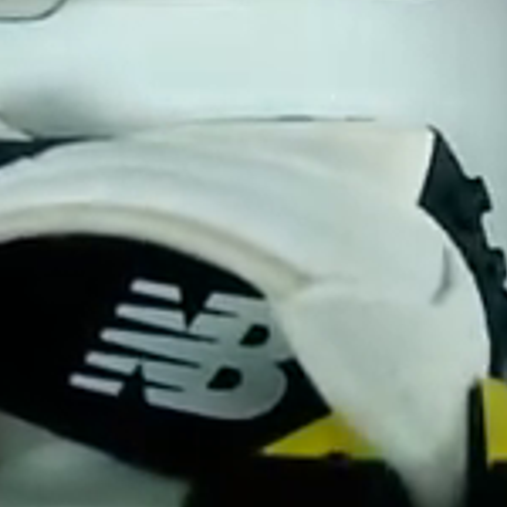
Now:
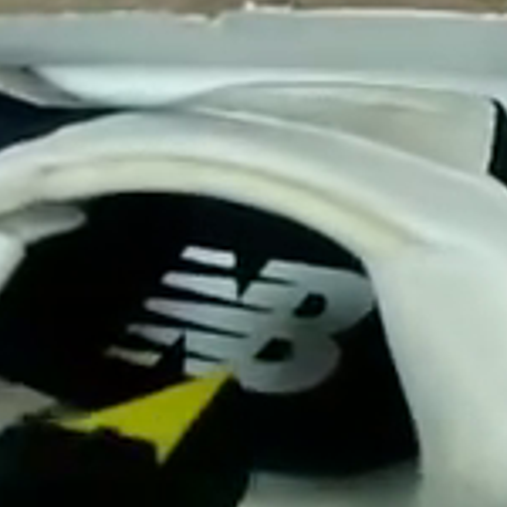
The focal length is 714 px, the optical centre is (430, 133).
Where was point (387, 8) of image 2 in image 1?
out of view
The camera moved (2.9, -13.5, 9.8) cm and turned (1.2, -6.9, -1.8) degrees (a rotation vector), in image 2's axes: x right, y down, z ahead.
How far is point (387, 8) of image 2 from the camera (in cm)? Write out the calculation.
Same point in image 1: out of view, so can't triangulate
Depth ≈ 8.8 cm
